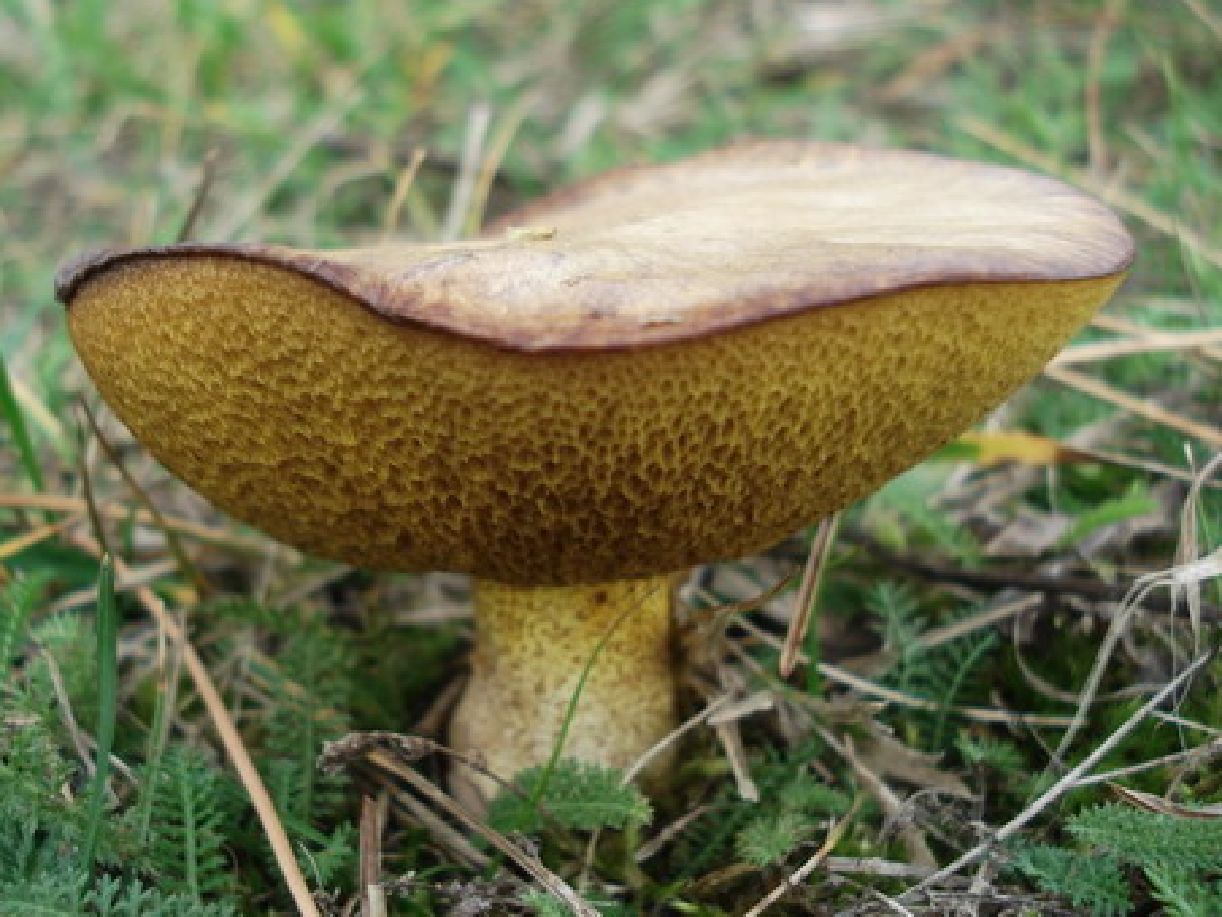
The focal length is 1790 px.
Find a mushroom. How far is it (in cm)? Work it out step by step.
Location: (601, 393)
Edges: (171, 466), (1120, 279)
Size in the image = √((1120 − 171)² + (466 − 279)²) = 967 px
Physical size ≈ 9.0 cm
Depth = focal length × physical size / size in the image = 1790 × 9.0 / 967 = 16.7 cm
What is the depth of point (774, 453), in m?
0.17
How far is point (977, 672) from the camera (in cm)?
21.3
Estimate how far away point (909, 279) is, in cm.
15.5
